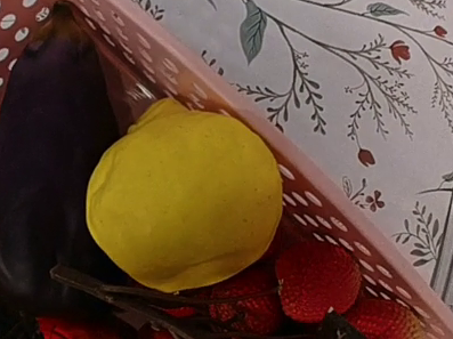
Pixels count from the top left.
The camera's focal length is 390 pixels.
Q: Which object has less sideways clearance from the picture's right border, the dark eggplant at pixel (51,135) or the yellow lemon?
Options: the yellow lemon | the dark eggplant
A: the yellow lemon
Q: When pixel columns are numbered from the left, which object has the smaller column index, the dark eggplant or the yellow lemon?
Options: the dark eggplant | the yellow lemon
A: the dark eggplant
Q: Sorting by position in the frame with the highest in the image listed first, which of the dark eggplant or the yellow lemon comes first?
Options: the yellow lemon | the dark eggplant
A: the dark eggplant
